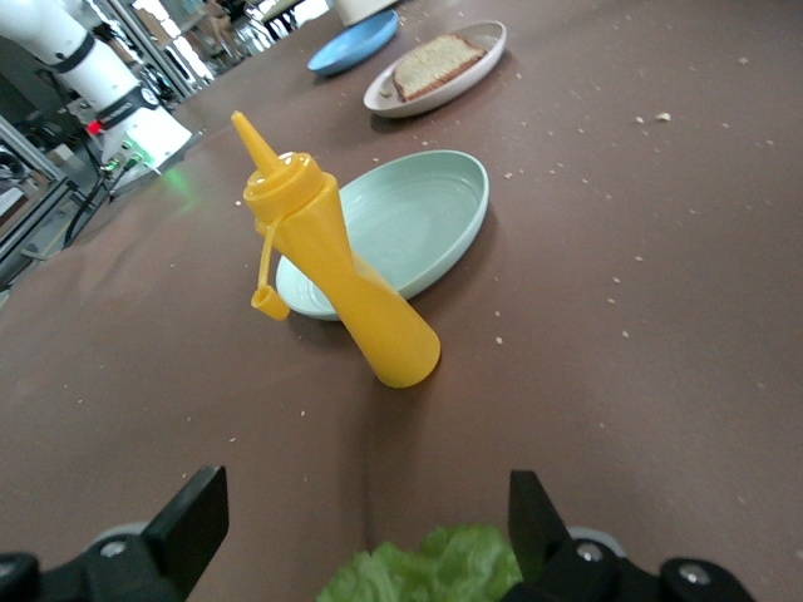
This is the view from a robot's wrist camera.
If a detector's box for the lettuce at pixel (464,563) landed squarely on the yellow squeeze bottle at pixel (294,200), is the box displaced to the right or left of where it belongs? left
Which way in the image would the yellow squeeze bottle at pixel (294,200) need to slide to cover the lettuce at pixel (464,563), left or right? right
